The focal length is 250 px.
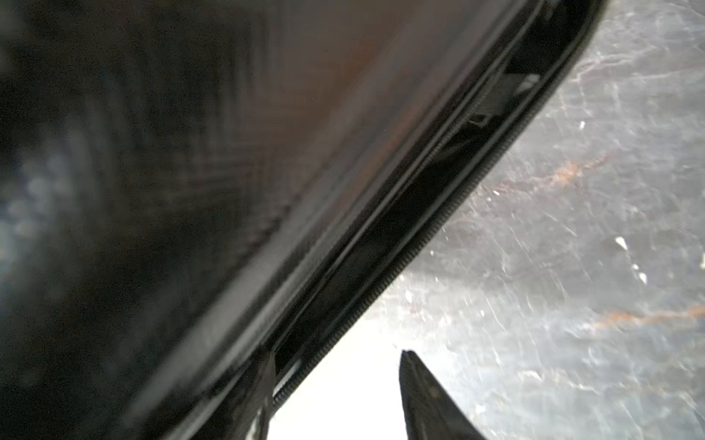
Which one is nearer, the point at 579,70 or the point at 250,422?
the point at 250,422

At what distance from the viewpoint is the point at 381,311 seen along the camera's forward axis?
0.663 ft

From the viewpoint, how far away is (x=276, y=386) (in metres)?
0.105

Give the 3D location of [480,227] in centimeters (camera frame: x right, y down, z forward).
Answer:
(11.0, 0.5, 19.6)

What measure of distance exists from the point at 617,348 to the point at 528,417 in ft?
0.243

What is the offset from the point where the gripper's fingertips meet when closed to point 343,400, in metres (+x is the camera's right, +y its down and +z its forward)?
(0.001, 0.085, 0.104)

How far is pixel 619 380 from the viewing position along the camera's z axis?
0.166 metres

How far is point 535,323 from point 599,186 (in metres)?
0.106

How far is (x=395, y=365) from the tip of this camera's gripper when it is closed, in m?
0.122

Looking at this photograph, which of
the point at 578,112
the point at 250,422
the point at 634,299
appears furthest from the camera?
the point at 578,112

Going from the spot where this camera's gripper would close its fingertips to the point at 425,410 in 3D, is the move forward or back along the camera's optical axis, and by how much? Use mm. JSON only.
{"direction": "back", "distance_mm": 26}

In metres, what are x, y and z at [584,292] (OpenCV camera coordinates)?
(0.174, 0.049, 0.176)

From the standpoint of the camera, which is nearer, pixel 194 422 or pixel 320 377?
pixel 194 422

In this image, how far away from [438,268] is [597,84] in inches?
7.20

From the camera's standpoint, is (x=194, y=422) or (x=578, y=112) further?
(x=578, y=112)

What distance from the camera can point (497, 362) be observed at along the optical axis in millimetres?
181

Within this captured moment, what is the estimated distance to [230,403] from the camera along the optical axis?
6.8 cm

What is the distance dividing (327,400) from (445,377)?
0.312 ft

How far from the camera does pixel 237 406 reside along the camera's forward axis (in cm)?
6.7

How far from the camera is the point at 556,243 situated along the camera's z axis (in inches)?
7.24

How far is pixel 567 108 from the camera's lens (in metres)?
0.195

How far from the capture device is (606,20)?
0.648 feet

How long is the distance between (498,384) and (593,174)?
16.2 cm

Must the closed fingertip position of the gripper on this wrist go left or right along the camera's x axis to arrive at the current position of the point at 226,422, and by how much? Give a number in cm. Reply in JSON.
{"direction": "left", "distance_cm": 2.9}

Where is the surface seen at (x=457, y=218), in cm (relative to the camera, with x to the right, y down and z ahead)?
(9.4, -0.1, 20.0)

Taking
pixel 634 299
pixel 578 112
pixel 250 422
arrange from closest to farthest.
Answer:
pixel 250 422, pixel 634 299, pixel 578 112

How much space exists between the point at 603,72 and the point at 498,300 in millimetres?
186
